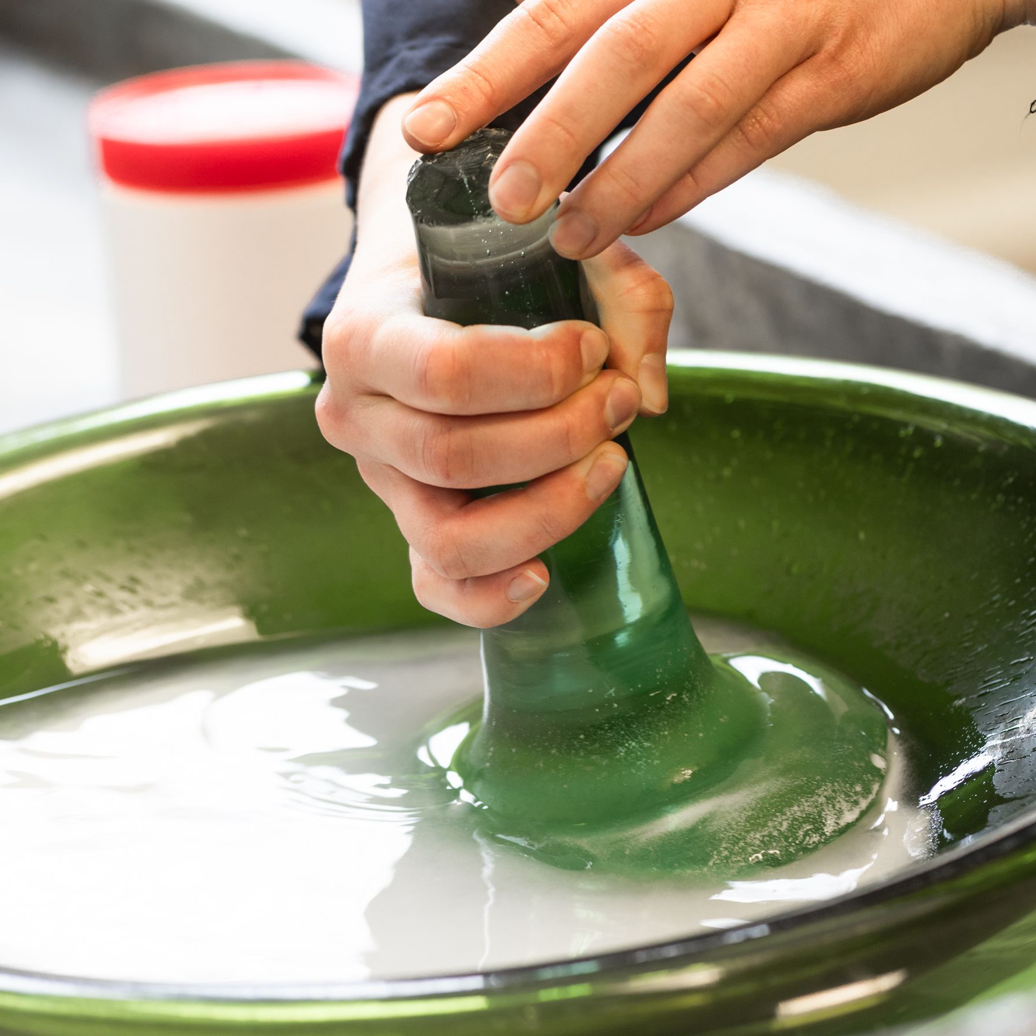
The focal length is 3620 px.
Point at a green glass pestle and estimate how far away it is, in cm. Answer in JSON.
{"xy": [629, 640], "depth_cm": 96.2}
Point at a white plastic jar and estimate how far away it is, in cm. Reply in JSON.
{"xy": [220, 216], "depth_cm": 132.5}
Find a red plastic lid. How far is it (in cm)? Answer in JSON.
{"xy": [223, 127], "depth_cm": 134.4}
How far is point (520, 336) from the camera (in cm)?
92.6
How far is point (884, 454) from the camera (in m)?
1.040
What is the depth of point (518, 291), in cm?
94.4
